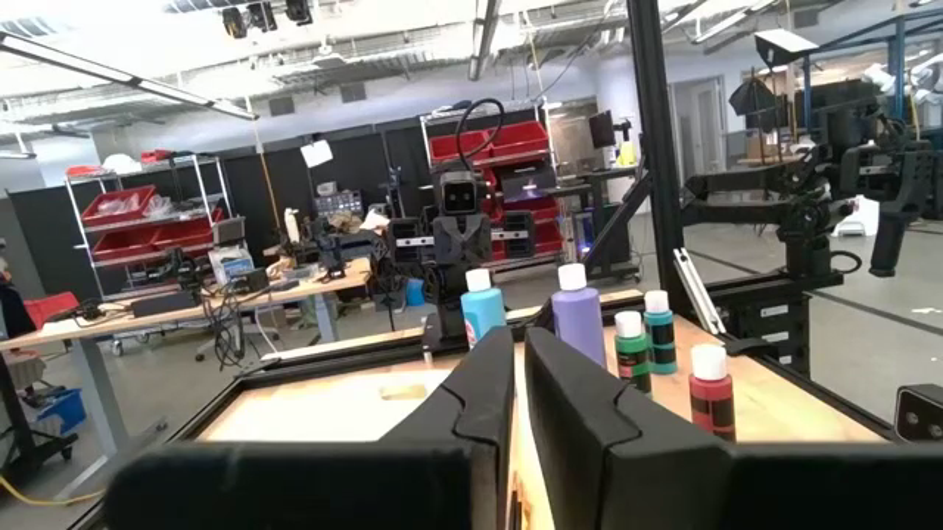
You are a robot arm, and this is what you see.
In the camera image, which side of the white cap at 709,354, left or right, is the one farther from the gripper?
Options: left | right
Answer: right
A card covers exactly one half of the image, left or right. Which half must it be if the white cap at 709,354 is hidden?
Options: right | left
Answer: right
